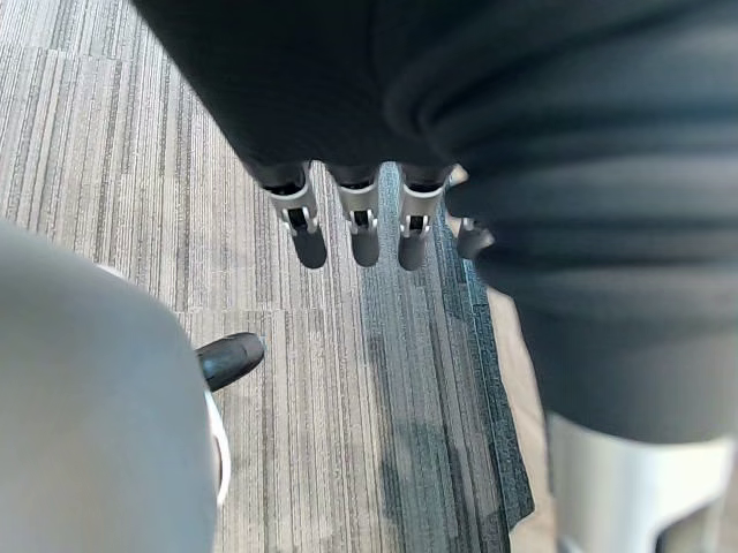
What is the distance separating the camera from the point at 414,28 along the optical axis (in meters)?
0.052

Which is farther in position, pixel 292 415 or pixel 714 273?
pixel 292 415

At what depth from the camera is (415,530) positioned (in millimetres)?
614

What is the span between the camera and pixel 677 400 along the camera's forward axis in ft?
0.183

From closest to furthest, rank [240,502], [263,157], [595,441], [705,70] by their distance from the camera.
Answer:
[705,70] < [595,441] < [263,157] < [240,502]

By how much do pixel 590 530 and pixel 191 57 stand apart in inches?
4.65

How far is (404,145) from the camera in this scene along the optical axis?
0.267ft

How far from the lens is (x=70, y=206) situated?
21.82 inches

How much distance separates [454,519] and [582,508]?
69.4 cm

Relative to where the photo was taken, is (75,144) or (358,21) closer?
(358,21)

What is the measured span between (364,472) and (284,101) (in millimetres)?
648

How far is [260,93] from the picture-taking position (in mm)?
70

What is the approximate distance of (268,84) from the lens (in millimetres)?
67

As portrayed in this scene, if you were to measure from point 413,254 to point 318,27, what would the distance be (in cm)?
12.8

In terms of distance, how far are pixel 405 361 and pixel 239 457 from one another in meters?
0.326

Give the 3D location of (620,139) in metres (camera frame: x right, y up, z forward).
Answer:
(0.034, 0.021, 0.049)

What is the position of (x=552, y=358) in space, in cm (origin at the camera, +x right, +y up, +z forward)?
(3.3, -1.4, 6.7)

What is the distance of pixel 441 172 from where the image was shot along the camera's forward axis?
12.0 centimetres

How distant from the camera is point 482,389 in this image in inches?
28.43

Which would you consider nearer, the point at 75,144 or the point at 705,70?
the point at 705,70

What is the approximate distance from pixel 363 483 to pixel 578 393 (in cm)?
63.1

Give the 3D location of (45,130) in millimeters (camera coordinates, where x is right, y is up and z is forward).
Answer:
(-546, 257, 567)

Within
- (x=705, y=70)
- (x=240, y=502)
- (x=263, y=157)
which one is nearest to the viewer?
(x=705, y=70)
